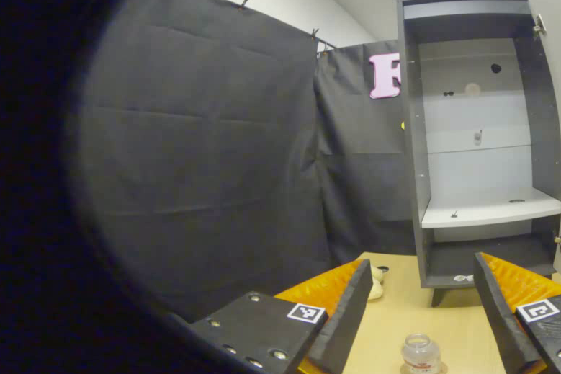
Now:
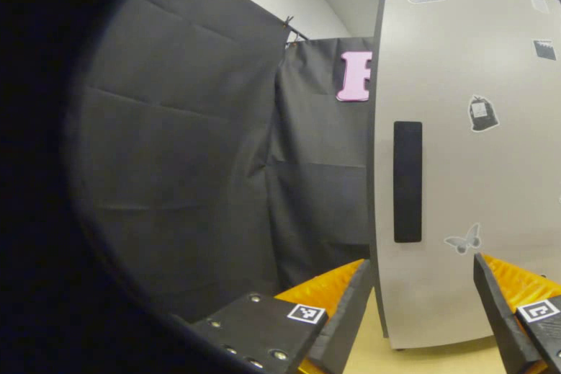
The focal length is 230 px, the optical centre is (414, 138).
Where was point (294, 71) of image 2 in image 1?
[330, 77]
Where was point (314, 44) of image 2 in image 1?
[342, 51]
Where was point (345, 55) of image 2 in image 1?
[372, 58]
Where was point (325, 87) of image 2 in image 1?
[358, 88]
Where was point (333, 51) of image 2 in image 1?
[361, 56]
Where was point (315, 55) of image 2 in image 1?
[345, 61]
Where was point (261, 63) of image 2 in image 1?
[297, 72]
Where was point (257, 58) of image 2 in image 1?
[293, 68]
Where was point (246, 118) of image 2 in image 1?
[291, 124]
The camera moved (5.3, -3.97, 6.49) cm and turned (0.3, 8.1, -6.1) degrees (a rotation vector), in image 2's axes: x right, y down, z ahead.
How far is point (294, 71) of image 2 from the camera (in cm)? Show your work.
Same point in image 1: (330, 77)
Lens distortion: too large to triangulate
Estimated depth ~ 113.7 cm
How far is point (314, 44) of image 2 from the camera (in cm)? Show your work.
Same point in image 1: (342, 51)
Lens distortion: too large to triangulate
Estimated depth ~ 121.5 cm
